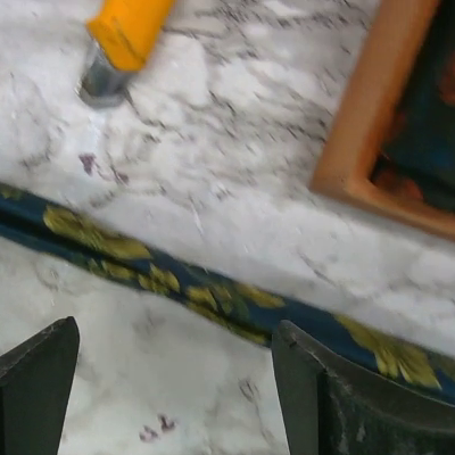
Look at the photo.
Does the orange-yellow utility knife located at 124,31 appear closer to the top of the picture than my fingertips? yes
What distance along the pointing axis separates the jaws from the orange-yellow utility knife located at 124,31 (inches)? 4.3 inches
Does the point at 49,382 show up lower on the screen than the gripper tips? yes
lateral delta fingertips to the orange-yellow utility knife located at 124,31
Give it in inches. left: 0.8 inches
